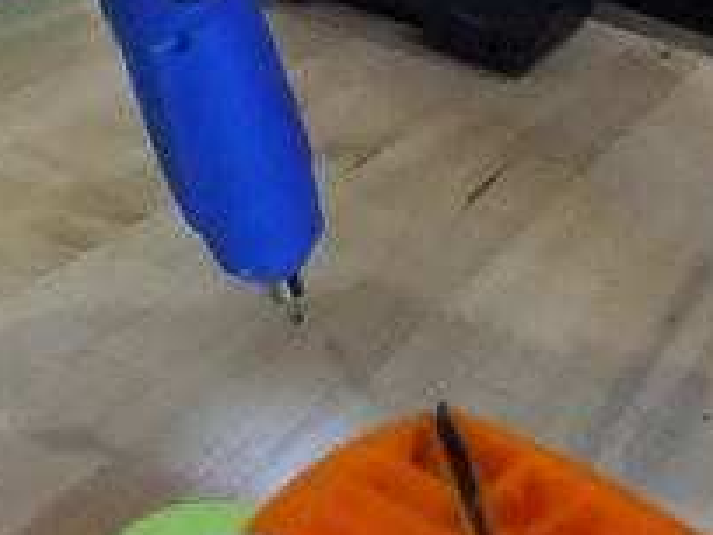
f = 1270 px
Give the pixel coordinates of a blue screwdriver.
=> (207,33)
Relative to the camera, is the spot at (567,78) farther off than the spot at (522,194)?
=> Yes
